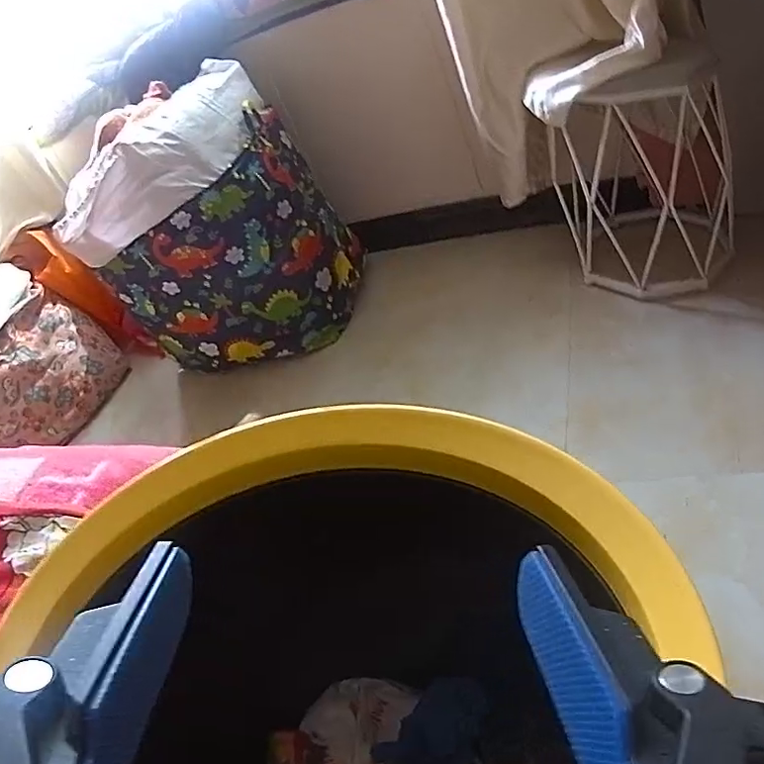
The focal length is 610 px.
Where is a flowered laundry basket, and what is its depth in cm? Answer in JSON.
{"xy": [251, 269], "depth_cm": 115.0}
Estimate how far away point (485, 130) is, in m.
1.04
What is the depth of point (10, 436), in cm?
129.9
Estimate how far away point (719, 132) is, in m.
0.82
